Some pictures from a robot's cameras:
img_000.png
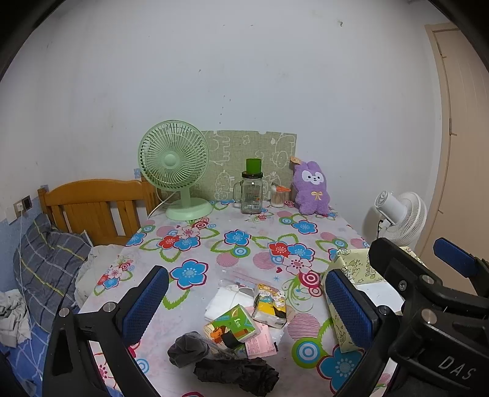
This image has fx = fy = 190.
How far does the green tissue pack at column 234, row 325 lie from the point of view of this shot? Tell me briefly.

About 22.3 cm from the camera.

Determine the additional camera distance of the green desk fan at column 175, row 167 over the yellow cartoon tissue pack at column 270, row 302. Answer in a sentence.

The green desk fan at column 175, row 167 is 23.4 cm farther back.

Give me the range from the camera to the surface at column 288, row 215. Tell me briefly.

Approximately 64.1 cm.

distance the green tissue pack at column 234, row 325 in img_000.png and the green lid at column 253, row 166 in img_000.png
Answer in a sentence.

My estimate is 48.5 cm.

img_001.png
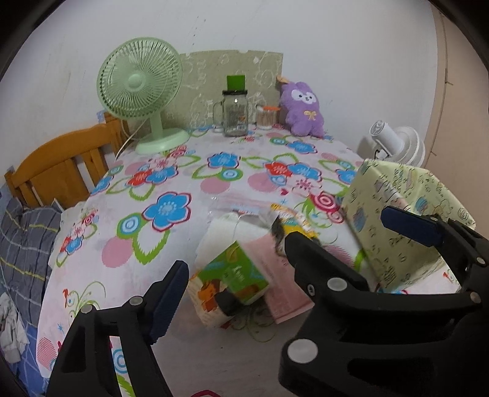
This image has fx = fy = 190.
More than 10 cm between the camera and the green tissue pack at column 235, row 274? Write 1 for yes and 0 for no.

1

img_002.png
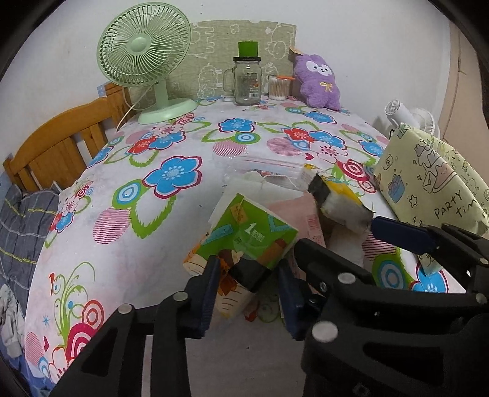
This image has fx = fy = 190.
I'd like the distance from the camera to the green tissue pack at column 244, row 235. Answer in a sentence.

That's 12.0 cm.

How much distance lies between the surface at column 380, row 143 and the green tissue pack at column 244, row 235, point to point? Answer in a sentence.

My estimate is 40.8 cm.

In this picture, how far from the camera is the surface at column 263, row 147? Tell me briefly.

Estimated at 27.4 cm.

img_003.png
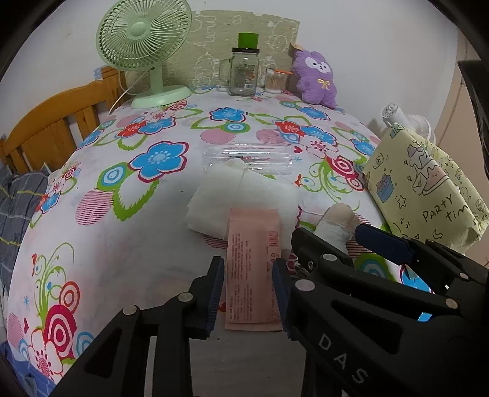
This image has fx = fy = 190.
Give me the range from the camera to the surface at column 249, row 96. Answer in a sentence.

I'd say 42.8 cm.

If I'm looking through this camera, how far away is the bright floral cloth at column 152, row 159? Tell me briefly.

Looks like 21.7 cm.

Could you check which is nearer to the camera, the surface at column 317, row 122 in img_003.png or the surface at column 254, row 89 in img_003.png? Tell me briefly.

Going with the surface at column 317, row 122 in img_003.png.

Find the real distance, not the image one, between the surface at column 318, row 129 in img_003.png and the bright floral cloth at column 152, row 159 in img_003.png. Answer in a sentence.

That's roughly 29.6 cm.

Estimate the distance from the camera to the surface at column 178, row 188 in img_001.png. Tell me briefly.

Roughly 32.1 cm.

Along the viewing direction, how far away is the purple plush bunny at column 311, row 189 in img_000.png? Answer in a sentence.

It's roughly 64.6 cm from the lens.

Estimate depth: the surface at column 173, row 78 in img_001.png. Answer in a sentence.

I'd estimate 32.3 cm.

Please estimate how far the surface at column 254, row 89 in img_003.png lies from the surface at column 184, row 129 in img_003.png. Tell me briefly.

27.0 cm or so.

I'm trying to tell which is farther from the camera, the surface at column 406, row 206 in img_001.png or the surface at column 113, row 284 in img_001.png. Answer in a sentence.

The surface at column 113, row 284 in img_001.png is more distant.

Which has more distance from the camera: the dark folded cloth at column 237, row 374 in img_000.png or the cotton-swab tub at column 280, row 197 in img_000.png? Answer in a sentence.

That would be the cotton-swab tub.

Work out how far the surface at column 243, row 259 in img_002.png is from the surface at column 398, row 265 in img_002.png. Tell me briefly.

approx 15.7 cm

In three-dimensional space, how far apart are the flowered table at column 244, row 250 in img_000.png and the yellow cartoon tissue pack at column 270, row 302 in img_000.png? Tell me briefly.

About 21.4 cm apart.

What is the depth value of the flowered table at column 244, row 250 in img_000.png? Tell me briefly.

Estimated at 46.0 cm.

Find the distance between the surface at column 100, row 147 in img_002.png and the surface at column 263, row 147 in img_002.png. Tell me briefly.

About 63.2 cm.

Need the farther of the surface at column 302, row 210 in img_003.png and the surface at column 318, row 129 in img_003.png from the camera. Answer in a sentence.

The surface at column 318, row 129 in img_003.png, it's more distant.

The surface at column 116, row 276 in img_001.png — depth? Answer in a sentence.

It's about 18.5 cm away.

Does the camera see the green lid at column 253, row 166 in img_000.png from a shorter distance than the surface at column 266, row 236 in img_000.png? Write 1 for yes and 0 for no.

0

